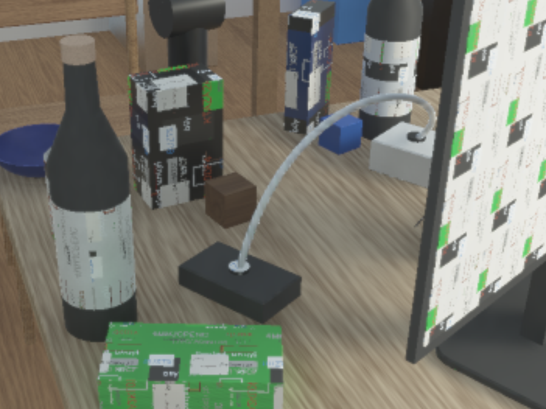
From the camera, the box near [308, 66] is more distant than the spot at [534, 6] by 69.5 centimetres.
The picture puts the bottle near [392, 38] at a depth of 125.9 centimetres.
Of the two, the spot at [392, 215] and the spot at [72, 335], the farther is the spot at [392, 215].
